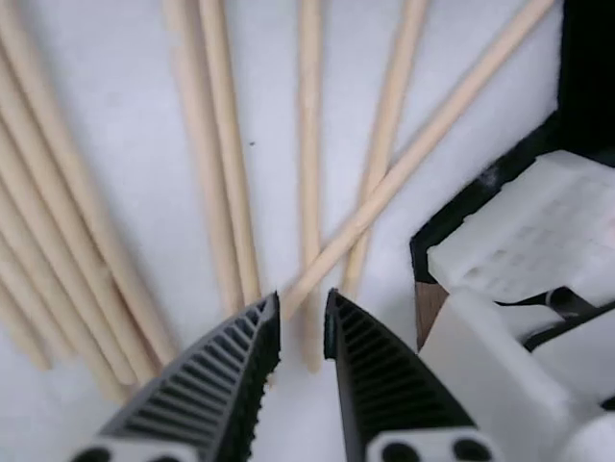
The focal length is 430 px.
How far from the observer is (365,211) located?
138 millimetres

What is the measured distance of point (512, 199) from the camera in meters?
0.139

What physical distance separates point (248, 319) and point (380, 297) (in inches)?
2.21

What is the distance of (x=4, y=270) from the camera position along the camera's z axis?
0.402 ft

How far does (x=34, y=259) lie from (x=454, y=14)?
0.135 meters

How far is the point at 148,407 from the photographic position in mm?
88

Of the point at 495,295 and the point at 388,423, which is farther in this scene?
the point at 495,295

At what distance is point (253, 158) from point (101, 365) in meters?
0.087

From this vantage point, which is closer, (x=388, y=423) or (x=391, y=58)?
(x=388, y=423)

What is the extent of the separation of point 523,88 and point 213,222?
4.07 inches

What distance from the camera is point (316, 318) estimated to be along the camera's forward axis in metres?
0.157

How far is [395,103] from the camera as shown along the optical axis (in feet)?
0.409

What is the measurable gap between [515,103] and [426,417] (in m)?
0.100

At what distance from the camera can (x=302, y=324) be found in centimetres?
15.8

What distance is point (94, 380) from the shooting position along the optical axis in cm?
14.8

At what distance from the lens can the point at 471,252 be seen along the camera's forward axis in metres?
0.139

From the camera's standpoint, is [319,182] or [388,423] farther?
[319,182]

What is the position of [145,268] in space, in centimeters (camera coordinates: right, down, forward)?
(-4.9, 1.1, 13.2)

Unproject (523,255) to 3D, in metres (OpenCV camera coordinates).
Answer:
(0.069, 0.007, 0.140)

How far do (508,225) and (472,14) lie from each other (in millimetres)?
62

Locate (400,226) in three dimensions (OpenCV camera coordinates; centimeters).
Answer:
(3.1, -0.2, 14.4)
